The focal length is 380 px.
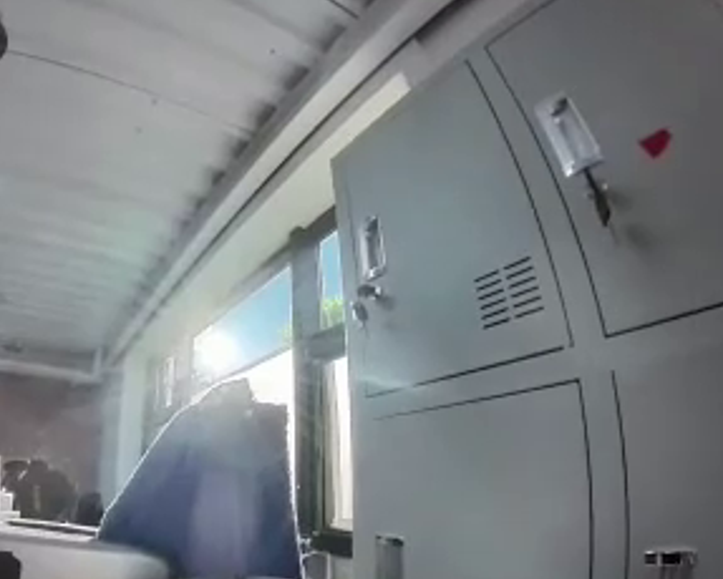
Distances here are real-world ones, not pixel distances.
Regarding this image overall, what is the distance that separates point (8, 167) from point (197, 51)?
120.1 centimetres

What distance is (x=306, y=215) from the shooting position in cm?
199.6

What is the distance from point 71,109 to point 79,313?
217.0cm

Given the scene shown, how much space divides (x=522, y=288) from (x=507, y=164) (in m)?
0.15

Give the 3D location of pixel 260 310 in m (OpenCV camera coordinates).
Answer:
(-0.606, 0.116, 2.295)

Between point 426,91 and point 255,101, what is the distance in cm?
136.4

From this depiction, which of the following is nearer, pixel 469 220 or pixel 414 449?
pixel 414 449

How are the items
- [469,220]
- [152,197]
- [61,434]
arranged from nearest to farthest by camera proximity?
[469,220] → [152,197] → [61,434]

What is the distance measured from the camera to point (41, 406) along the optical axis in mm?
2727

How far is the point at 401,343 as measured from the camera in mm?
495

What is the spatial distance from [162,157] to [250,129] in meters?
0.48

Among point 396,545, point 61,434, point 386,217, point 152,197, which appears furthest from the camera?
point 61,434

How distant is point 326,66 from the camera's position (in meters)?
1.51

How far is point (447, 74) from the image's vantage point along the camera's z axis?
578 mm

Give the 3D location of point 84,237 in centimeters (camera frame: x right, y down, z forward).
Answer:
(-177.1, -44.8, 214.3)

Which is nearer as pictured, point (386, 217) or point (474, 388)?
point (474, 388)

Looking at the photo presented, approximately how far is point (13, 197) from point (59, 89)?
840 millimetres

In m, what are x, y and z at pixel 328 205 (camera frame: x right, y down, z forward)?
(-0.152, -0.418, 1.946)

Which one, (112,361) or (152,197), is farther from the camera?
(112,361)

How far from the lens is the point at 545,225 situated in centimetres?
41.7

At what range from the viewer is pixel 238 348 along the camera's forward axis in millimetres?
2369

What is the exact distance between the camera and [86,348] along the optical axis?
3252 mm

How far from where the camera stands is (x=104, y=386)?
3225 millimetres
